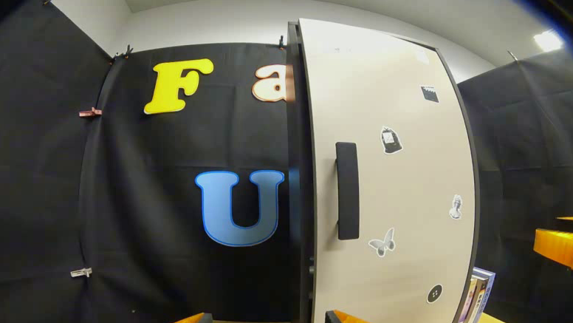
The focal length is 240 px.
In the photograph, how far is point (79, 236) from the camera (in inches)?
23.62

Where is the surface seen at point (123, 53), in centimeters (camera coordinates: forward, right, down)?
(90.7, -81.7, -71.0)

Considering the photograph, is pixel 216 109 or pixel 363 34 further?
pixel 216 109

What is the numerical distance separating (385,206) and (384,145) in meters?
0.102

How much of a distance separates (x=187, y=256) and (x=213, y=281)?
138mm

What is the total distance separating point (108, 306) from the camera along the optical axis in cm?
56.3

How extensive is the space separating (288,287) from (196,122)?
794 millimetres

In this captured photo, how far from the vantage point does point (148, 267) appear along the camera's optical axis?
2.252ft

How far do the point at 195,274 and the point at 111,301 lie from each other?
417mm

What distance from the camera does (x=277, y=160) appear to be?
0.866 m

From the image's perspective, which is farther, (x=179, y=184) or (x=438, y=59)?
(x=179, y=184)

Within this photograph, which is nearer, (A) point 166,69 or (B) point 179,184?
(B) point 179,184

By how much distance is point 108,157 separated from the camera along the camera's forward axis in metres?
0.763

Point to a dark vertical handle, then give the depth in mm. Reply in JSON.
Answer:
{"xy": [347, 190], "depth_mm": 300}

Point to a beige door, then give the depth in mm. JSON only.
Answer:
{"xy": [395, 186], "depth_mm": 325}

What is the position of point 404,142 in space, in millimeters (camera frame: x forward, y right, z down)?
(344, 187, -42)

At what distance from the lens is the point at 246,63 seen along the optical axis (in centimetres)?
99.7

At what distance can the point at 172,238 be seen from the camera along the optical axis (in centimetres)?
73.0

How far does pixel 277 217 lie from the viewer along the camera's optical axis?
31.75 inches
